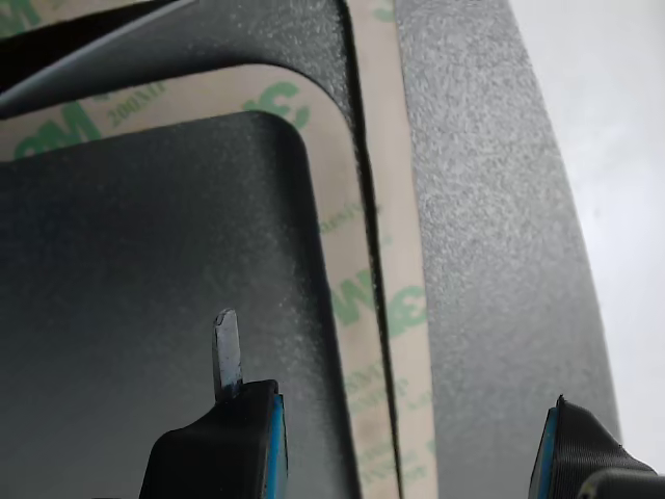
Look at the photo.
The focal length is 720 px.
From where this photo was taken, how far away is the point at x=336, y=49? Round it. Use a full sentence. The z-distance from the camera to the point at x=336, y=49 is 17 centimetres.
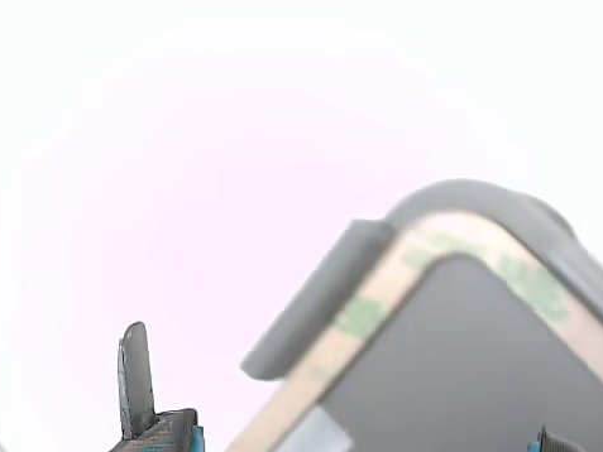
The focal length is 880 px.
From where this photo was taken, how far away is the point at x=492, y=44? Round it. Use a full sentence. The z-distance from the camera to the point at x=492, y=44 is 28 centimetres.
